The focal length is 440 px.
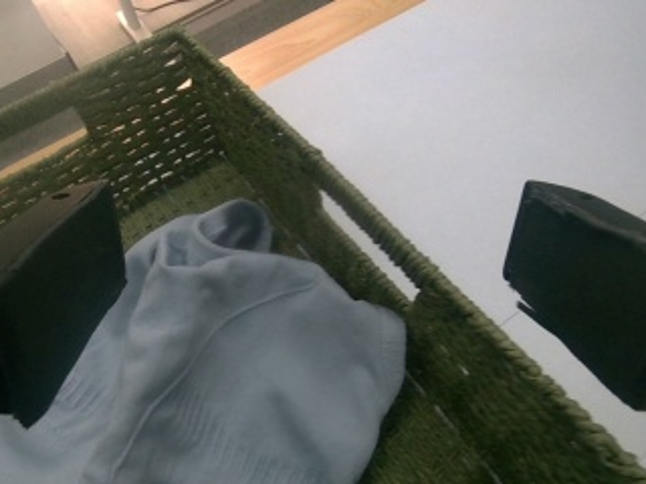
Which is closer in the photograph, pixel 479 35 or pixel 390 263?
pixel 390 263

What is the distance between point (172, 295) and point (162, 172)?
181 millimetres

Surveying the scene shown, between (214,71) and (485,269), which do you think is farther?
(485,269)

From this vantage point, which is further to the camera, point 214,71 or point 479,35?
point 479,35

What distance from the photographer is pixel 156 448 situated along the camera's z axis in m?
0.20

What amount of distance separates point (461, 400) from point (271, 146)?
0.17m

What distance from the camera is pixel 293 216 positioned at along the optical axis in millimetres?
297

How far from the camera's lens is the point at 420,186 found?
13.80 inches

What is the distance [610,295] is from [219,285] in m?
0.18

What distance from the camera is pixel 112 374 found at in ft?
0.82

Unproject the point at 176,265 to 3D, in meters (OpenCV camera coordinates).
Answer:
(-0.075, 0.012, 0.218)

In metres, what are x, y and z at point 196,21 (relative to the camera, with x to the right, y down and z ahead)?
(-0.490, -0.857, 1.654)

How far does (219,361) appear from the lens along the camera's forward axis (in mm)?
231

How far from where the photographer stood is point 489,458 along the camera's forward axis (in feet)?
0.77

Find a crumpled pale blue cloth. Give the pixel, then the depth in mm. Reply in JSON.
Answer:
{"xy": [231, 372], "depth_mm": 236}

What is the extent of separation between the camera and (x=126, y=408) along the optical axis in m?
0.18

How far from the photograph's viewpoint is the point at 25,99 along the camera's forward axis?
0.25 meters

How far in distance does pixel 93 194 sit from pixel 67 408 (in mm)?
211
